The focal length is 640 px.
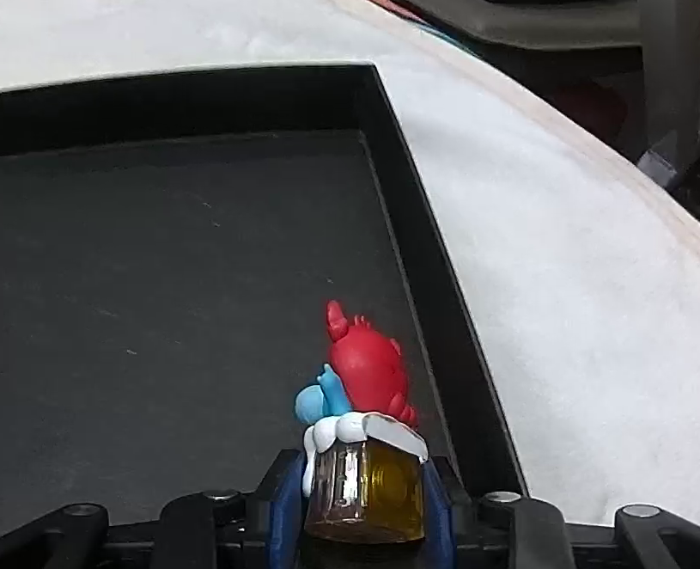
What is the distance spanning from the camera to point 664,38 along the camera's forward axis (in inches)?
17.27

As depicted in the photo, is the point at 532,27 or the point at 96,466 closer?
the point at 96,466

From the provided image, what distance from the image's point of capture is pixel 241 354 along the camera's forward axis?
0.666 feet

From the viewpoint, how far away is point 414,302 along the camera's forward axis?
0.22m

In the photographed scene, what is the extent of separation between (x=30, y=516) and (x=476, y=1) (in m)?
0.48

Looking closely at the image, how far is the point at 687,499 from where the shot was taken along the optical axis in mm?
174

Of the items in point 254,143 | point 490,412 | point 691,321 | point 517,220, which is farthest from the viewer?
point 254,143

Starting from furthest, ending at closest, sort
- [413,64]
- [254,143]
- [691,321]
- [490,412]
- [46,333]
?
[413,64], [254,143], [691,321], [46,333], [490,412]

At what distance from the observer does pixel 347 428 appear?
12.9 centimetres

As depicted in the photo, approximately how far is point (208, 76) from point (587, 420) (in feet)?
0.66

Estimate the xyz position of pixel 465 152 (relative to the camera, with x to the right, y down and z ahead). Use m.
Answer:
(0.052, -0.060, 0.281)

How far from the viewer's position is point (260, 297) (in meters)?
0.22

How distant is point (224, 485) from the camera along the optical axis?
173 millimetres

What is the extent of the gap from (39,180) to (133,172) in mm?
43

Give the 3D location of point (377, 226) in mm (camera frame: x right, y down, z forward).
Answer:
(11, -23, 247)

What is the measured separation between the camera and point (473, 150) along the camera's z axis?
282 mm

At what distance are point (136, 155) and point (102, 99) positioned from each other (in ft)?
0.10

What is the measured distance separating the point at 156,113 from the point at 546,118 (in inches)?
7.42

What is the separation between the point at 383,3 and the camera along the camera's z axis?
425 mm

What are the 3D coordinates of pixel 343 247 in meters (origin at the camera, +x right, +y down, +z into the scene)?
(-0.003, -0.014, 0.239)

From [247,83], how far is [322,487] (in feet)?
0.64

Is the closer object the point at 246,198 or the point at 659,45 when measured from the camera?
the point at 246,198

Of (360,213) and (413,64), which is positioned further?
(413,64)
